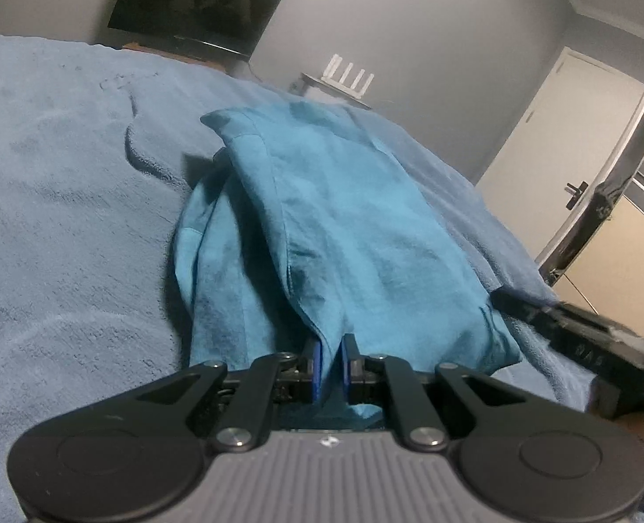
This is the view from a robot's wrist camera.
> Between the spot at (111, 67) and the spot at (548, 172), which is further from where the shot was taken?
That's the spot at (548, 172).
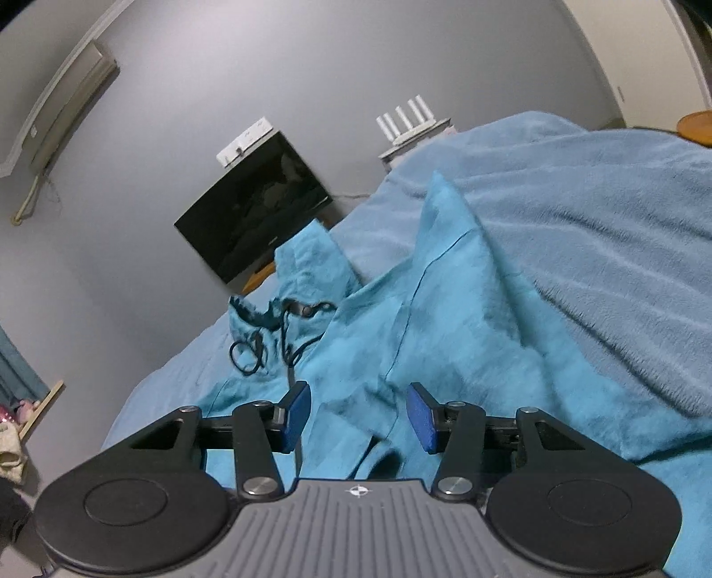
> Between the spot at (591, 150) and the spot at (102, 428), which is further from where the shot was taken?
That's the spot at (102, 428).
